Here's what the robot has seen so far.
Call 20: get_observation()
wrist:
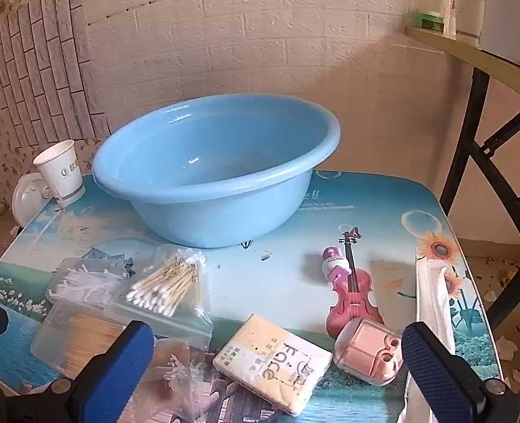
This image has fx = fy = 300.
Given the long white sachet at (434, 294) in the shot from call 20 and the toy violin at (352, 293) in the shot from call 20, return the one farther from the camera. the toy violin
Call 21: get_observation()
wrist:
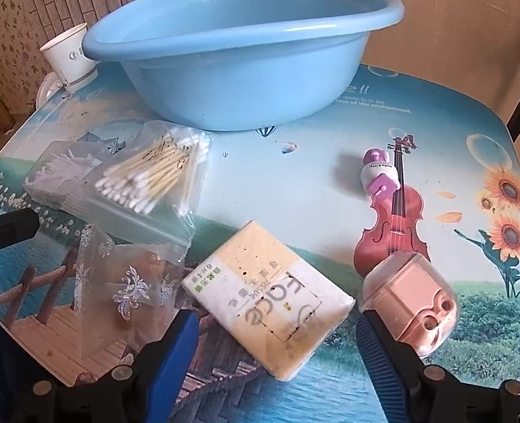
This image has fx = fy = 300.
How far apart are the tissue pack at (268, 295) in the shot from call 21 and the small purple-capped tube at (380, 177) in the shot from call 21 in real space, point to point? 9.3 cm
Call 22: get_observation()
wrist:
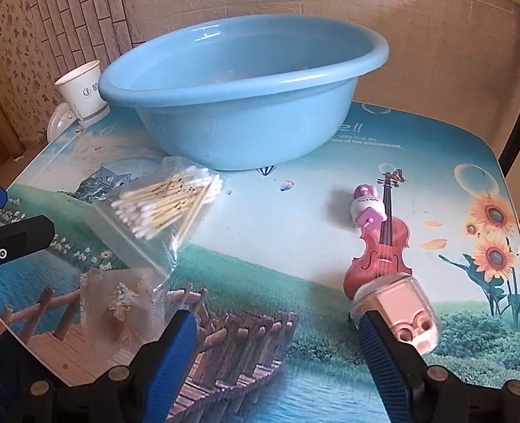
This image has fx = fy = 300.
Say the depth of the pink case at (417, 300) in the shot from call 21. 10.8 cm
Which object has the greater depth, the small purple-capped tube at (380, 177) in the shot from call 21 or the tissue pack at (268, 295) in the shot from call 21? the small purple-capped tube
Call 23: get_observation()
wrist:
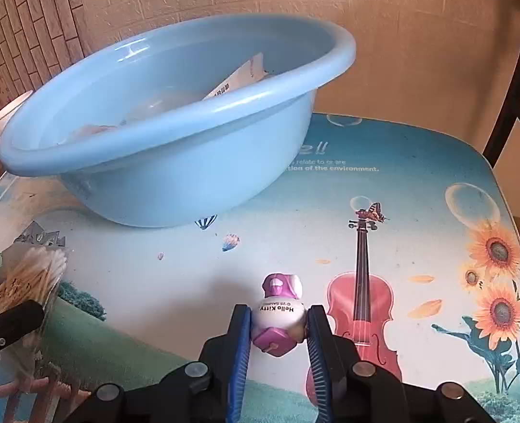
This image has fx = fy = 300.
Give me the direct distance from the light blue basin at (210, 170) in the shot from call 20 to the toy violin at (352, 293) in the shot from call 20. 25.0 cm
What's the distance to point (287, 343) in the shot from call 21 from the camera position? 10.8 cm
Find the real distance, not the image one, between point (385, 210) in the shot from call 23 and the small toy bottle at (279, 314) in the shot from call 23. 11.6 cm
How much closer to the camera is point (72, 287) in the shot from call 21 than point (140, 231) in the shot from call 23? 3.7 cm
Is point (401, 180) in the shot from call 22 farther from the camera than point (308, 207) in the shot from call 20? no
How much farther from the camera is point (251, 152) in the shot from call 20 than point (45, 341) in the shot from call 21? 26.4 cm
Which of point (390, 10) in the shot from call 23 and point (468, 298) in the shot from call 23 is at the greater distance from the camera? point (390, 10) in the shot from call 23
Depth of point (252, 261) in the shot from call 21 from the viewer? 13.0 cm
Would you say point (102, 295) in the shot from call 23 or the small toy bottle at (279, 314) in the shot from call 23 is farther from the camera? point (102, 295) in the shot from call 23
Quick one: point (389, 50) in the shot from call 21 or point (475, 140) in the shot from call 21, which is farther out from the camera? point (389, 50) in the shot from call 21
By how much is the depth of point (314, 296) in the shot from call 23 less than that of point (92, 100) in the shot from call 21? 14.9 cm
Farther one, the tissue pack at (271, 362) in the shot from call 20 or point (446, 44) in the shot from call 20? point (446, 44) in the shot from call 20
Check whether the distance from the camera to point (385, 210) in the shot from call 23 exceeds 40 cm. no
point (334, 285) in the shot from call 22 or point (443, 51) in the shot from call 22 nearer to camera point (334, 285) in the shot from call 22
